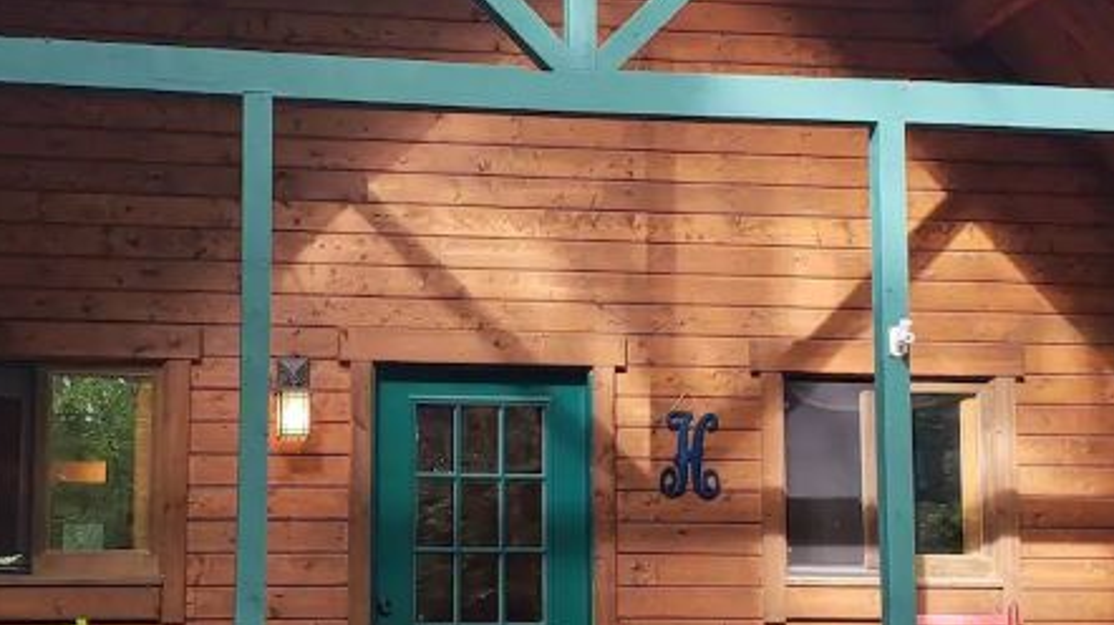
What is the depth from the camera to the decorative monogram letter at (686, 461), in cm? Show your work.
Edge pixels: (690, 410), (690, 498)
True size across the view ≈ 33.2 cm
Size in pixels = 498 − 410 = 88 px
Focal length ≈ 1780 px
Depth = focal length × true size / size in pixels = 1780 × 33.2 / 88 = 671.5 cm
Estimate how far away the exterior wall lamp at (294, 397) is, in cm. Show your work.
Edge pixels: (291, 355), (291, 451)
True size across the view ≈ 34.5 cm
Size in pixels = 451 − 355 = 96 px
Depth = focal length × true size / size in pixels = 1780 × 34.5 / 96 = 639.7 cm
